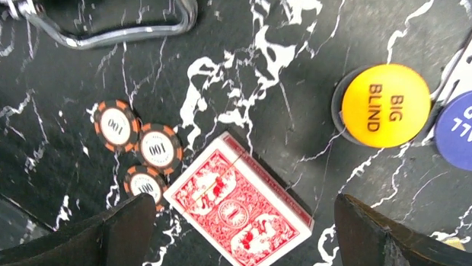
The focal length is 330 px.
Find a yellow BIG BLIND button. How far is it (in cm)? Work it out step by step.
Pixel: (387, 97)
Edge pixels: (342, 105), (429, 105)
Apparent size = 429 - 342 = 87 px
Real size: about 4.8 cm
Distance from the camera = focal length * real size / apparent size = 330 * 4.8 / 87 = 18.2 cm
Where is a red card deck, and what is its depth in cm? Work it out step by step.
Pixel: (226, 194)
Edge pixels: (193, 163), (284, 254)
Apparent size = sqrt((284 - 193)^2 + (254 - 163)^2) = 129 px
Real size: about 8.9 cm
Distance from the camera = focal length * real size / apparent size = 330 * 8.9 / 129 = 22.8 cm
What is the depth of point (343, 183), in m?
0.223
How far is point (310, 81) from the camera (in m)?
0.207
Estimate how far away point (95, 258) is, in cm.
9.7
